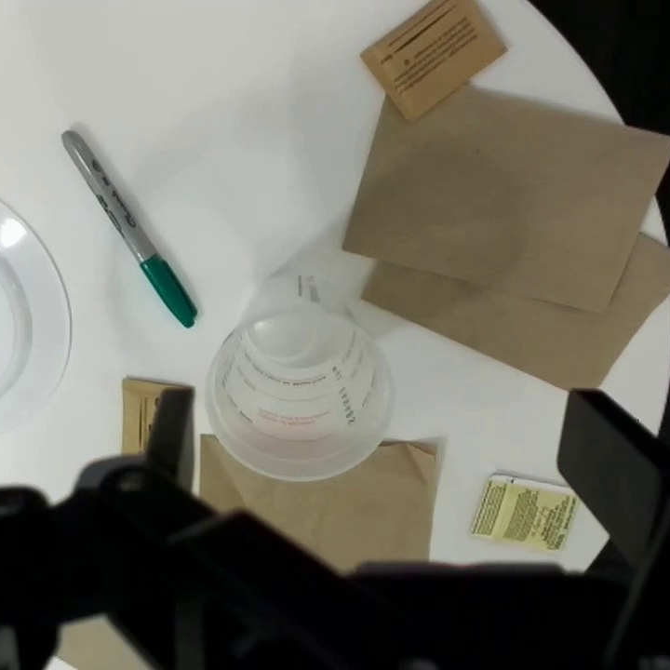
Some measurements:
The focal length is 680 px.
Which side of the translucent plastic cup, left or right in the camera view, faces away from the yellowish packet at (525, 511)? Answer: left
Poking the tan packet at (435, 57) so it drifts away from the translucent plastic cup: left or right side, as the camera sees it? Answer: left
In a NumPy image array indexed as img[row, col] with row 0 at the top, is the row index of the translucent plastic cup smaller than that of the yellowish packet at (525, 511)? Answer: yes
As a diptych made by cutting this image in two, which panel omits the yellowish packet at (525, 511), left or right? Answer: left
